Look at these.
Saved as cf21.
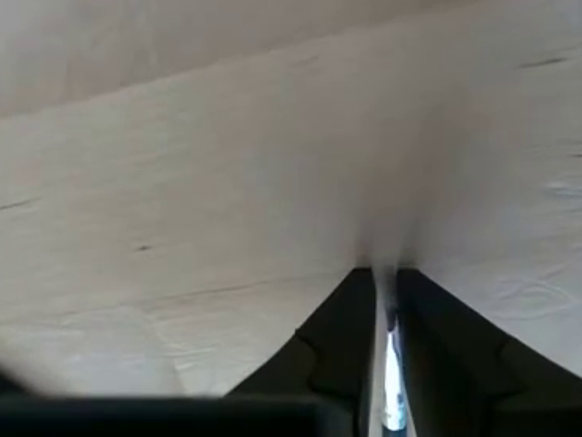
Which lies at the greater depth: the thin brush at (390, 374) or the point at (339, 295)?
The thin brush at (390, 374).
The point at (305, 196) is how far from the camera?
10 centimeters.
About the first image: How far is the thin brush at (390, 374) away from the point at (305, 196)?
5 centimeters.
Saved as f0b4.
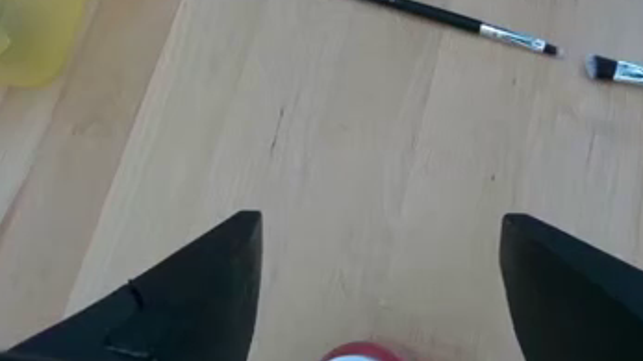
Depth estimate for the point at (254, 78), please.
30 centimeters.
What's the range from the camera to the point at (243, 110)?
29 centimeters.
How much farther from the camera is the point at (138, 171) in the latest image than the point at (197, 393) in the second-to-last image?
16 centimeters.
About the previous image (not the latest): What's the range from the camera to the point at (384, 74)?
8 centimeters.
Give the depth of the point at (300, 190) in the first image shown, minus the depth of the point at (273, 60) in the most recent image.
-20 centimeters.
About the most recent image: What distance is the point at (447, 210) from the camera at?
27 centimeters.
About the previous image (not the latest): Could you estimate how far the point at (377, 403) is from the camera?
12 centimeters.
